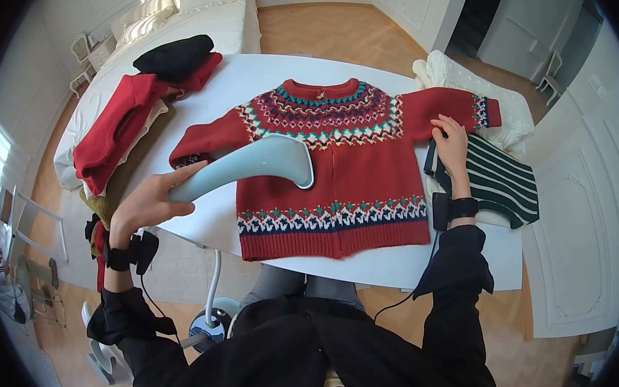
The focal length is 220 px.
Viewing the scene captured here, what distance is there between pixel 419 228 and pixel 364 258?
11.9 centimetres

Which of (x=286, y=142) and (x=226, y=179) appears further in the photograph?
(x=286, y=142)

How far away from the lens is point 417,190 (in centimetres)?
39.8

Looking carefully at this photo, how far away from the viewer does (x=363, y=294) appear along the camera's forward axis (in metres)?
1.017

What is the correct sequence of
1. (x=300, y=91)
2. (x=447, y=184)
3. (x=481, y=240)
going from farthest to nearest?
(x=300, y=91), (x=447, y=184), (x=481, y=240)

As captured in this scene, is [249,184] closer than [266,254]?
No

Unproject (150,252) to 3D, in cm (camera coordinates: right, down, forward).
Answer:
(-23.4, 8.8, 25.4)

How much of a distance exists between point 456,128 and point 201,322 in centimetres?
108.1

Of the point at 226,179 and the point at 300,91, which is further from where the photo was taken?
the point at 300,91

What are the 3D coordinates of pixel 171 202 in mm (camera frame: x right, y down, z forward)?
(-185, 13, 256)

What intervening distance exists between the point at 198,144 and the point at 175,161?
0.067m

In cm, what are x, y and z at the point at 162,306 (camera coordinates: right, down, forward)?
(-85.6, 65.5, 94.3)

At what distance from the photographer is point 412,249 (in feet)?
1.186

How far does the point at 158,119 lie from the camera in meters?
0.459

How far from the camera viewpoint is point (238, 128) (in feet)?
1.456

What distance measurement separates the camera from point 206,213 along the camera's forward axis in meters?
0.385

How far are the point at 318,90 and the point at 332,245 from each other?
14.81 inches

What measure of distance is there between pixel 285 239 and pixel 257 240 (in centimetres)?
4.7

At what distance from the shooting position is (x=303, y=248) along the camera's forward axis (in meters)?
0.365

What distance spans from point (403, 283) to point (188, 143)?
0.497m

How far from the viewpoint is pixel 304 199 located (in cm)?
39.5

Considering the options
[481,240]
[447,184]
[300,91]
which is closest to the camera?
[481,240]

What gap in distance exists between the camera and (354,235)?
0.369 metres
